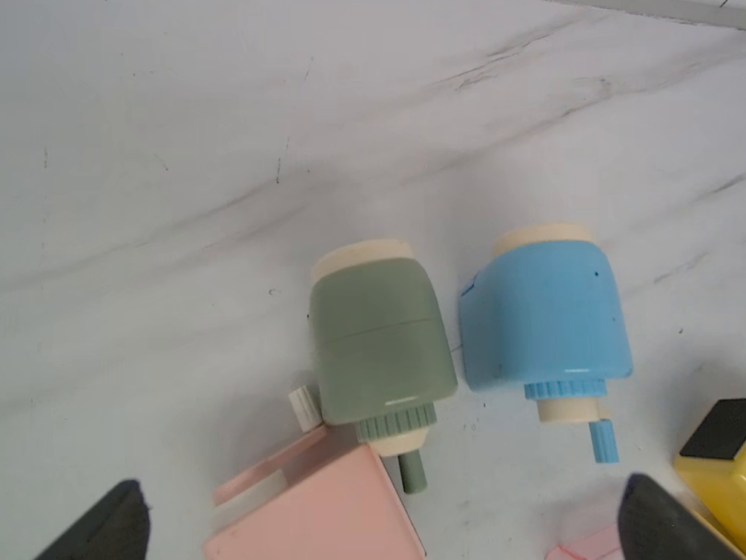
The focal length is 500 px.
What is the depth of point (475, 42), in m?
0.353
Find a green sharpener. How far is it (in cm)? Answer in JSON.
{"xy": [380, 334], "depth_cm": 19.5}
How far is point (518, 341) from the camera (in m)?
0.212
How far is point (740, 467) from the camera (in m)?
0.232
